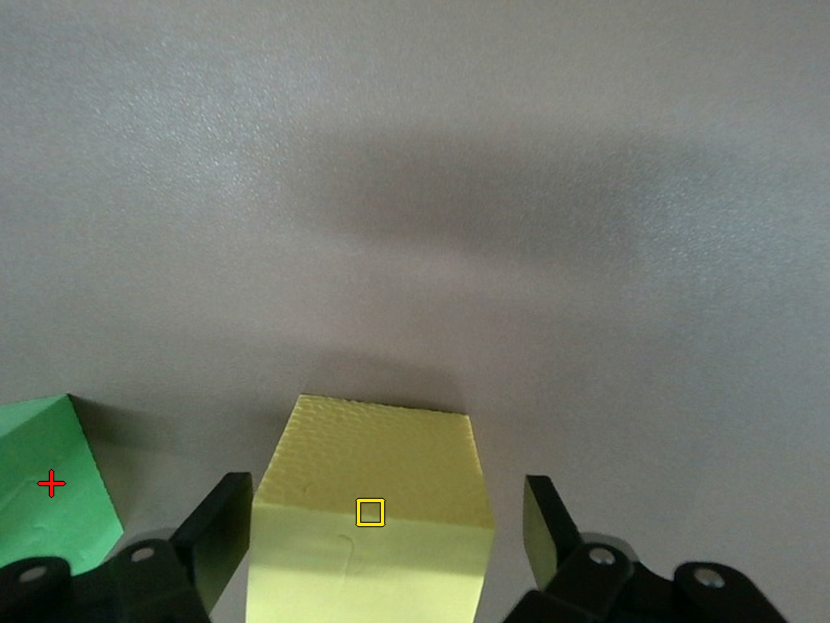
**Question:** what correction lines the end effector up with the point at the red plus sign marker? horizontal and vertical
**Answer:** left by 11.0 centimetres, then up by 0.8 centimetres

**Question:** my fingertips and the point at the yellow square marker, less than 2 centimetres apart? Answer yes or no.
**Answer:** no

